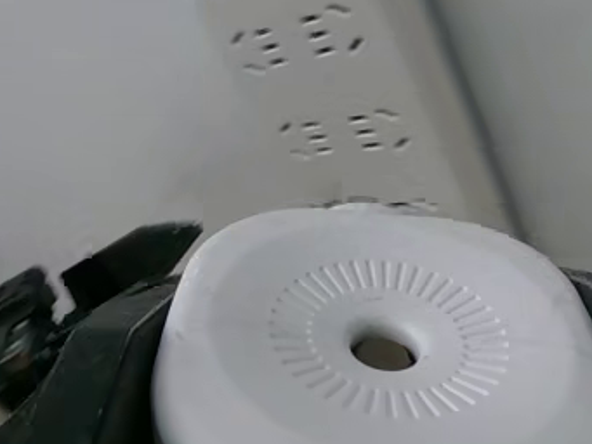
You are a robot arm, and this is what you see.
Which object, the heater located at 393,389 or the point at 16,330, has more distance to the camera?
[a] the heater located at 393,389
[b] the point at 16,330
[b]
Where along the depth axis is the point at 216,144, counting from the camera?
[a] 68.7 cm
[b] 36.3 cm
[b]
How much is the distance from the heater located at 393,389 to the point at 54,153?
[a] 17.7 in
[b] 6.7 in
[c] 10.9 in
[a]
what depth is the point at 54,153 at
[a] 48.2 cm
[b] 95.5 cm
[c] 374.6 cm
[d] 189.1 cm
[a]
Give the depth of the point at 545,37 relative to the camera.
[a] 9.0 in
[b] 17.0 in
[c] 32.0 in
[a]
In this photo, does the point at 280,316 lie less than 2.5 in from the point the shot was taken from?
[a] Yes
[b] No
[b]
